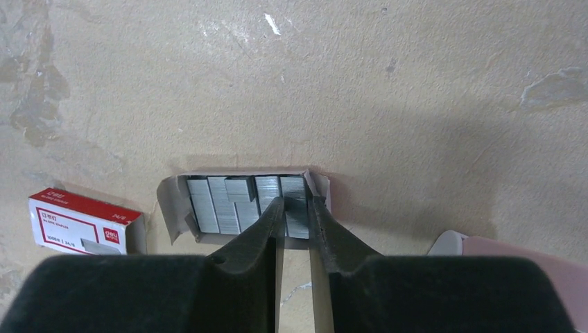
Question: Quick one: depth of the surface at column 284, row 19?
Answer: approximately 0.126 metres

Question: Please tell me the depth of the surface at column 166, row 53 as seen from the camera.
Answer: approximately 0.143 metres

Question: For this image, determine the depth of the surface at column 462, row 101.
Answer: approximately 0.122 metres

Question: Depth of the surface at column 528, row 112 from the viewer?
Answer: approximately 0.118 metres

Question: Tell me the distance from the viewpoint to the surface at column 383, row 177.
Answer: approximately 0.142 metres

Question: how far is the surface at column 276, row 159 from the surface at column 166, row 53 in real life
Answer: approximately 0.073 metres

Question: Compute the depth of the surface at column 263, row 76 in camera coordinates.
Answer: approximately 0.137 metres

